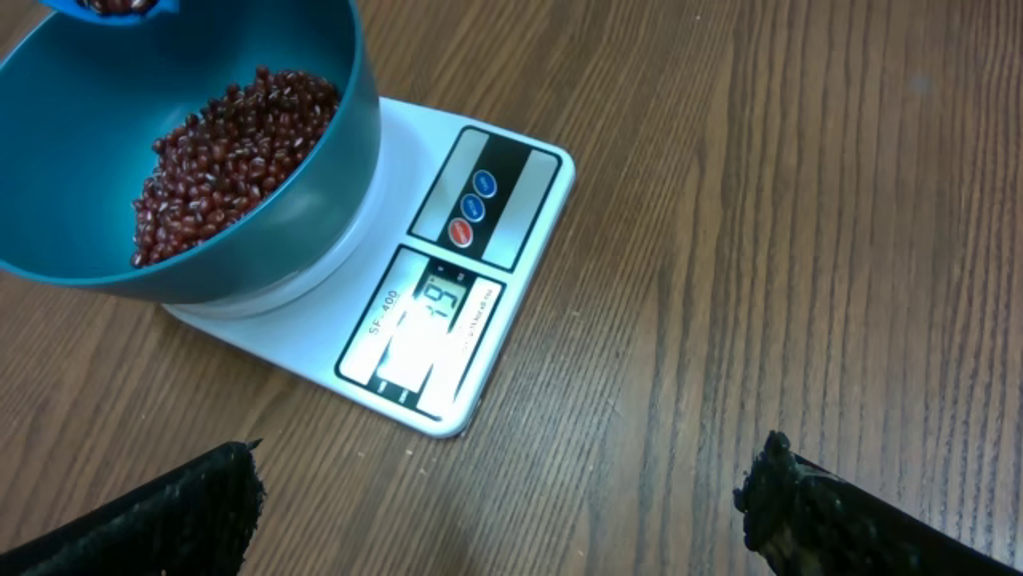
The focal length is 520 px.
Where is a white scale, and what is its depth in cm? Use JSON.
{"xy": [386, 322], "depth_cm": 23.6}
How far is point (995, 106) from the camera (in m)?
0.25
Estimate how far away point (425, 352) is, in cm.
23.0
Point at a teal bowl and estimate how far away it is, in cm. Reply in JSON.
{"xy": [104, 85], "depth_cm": 24.8}
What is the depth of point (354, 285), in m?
0.24
